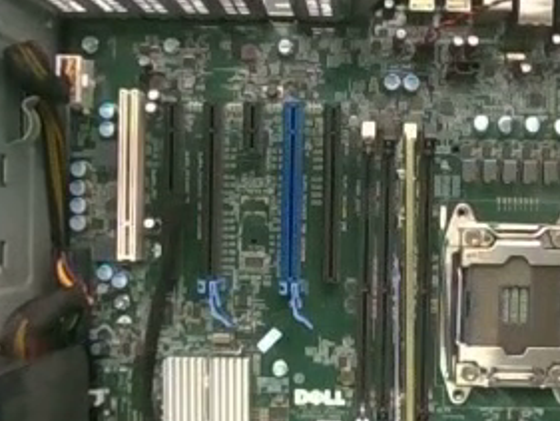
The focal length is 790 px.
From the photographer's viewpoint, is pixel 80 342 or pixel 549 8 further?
pixel 80 342

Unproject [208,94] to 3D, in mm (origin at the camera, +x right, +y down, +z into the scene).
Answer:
(-36, -59, 413)

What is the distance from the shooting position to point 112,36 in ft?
1.372

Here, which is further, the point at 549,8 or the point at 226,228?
the point at 226,228

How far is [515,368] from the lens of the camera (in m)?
0.389

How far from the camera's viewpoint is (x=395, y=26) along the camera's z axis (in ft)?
1.320

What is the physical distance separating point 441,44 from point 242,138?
11.2 cm

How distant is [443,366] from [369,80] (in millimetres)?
152

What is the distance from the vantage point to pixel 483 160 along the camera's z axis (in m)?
0.393

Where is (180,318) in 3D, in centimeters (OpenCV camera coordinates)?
(-5.1, 5.6, 41.2)

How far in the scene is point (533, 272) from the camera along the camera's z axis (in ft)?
1.280

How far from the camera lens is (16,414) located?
31.6 cm

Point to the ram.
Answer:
(407,296)

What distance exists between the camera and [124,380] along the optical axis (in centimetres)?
41.6

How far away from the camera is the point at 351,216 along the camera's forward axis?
0.403 metres

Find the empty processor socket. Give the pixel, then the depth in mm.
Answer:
(515, 308), 391 mm

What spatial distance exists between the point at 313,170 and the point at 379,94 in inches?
2.02

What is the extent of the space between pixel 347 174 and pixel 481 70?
0.087 meters
